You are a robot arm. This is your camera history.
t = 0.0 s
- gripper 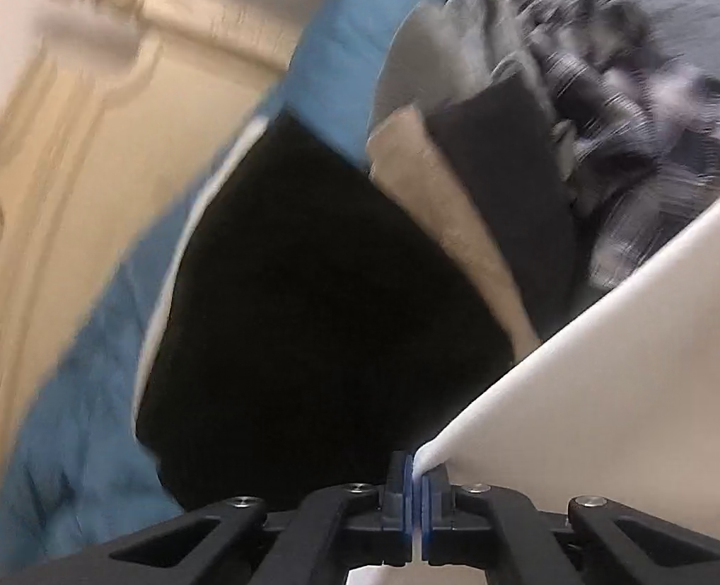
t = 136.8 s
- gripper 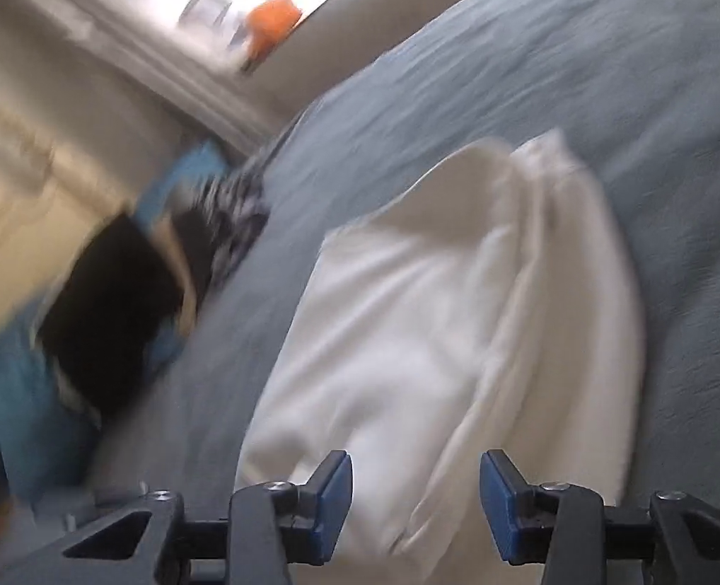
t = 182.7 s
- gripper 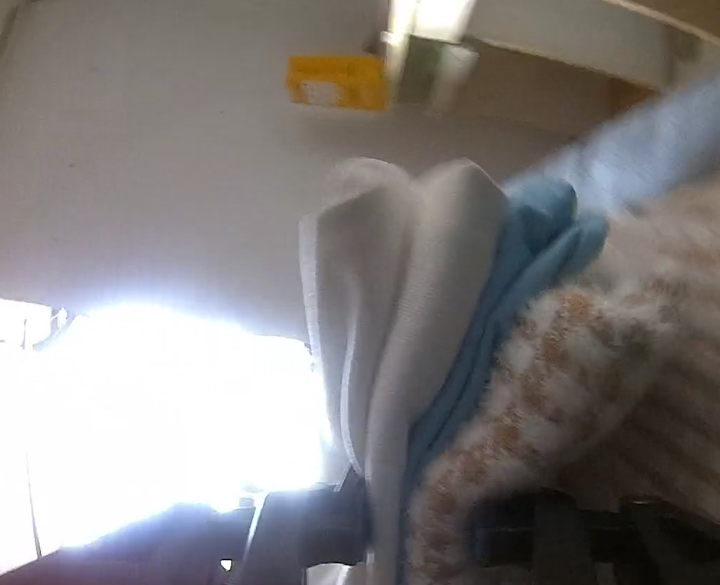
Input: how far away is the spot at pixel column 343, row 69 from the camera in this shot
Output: about 130.9 cm
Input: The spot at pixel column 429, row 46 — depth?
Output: about 96.8 cm
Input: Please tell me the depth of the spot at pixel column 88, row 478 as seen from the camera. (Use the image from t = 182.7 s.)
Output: about 236.2 cm
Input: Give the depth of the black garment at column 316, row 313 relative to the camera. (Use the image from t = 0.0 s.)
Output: about 30.8 cm
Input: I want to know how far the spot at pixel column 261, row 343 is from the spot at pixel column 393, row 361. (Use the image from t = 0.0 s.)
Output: about 8.0 cm
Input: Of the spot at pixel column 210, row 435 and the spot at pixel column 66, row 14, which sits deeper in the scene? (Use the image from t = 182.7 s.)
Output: the spot at pixel column 210, row 435
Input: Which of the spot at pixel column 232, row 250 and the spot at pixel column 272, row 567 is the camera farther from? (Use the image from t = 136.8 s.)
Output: the spot at pixel column 232, row 250
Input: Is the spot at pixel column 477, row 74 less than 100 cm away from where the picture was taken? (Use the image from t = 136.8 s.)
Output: yep
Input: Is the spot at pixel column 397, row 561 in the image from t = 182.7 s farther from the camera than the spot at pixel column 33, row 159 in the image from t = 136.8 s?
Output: nope
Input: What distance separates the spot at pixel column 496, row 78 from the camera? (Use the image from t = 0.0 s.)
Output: about 31.7 cm
